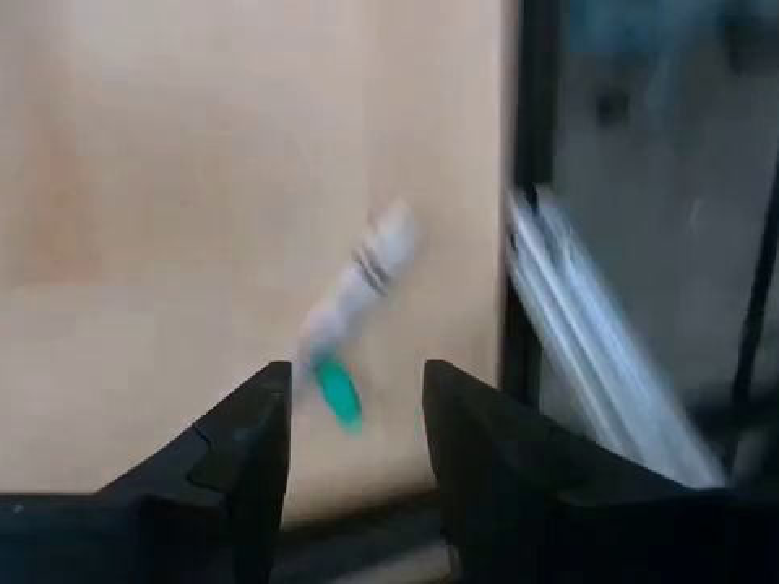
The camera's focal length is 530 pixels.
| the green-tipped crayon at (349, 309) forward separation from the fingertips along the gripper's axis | 2.8 inches |
